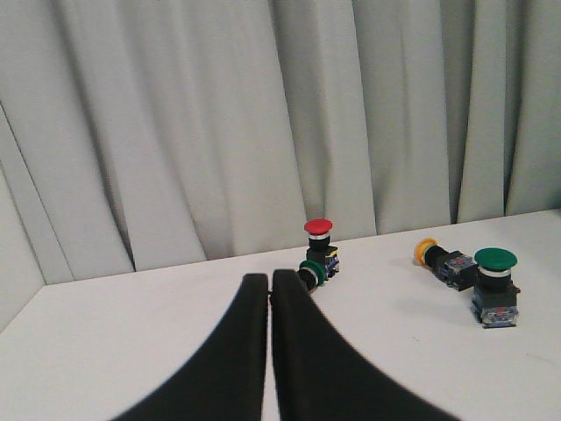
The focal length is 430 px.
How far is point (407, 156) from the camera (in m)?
0.63
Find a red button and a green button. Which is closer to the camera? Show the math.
Red button: at (318, 227), depth ≈ 56.0 cm
Green button: at (493, 259), depth ≈ 42.4 cm
Compare the depths: 42.4 < 56.0
Answer: green button
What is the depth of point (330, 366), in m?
0.07
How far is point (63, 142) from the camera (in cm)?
59.5
